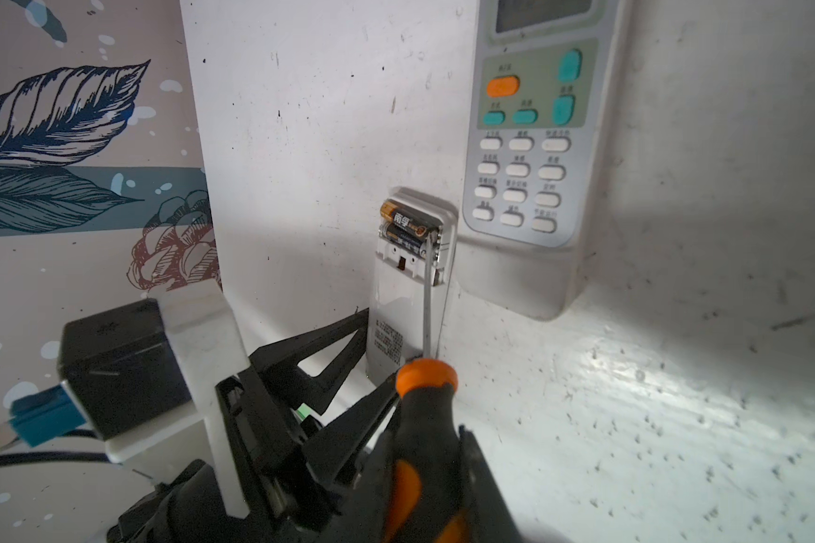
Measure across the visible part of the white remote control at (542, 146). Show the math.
Actual span ≈ 5.3 cm
Edges: (469, 133), (600, 157)
Apparent span = sqrt((600 - 469)^2 + (157 - 133)^2) = 133 px
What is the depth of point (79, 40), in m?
0.413
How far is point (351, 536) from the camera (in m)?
0.059
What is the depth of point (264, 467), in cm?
14.1
